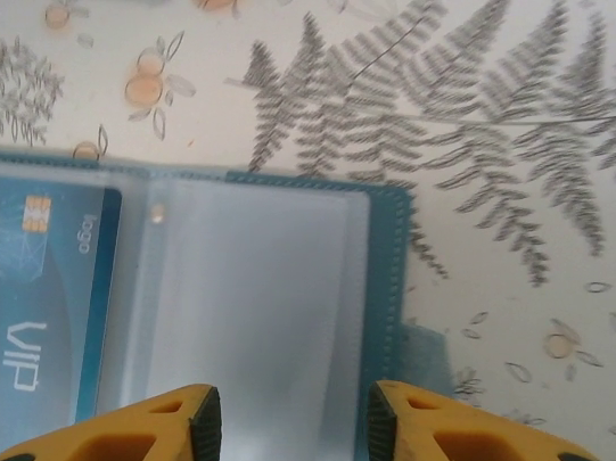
To move the wallet at pixel column 101, row 286 toward the middle of the image, do I slide it left or right?
[a] left
[b] right
b
After mirroring the image left-to-right, is the dark blue credit card at pixel column 18, row 311 on the right or left side?
[a] left
[b] right
b
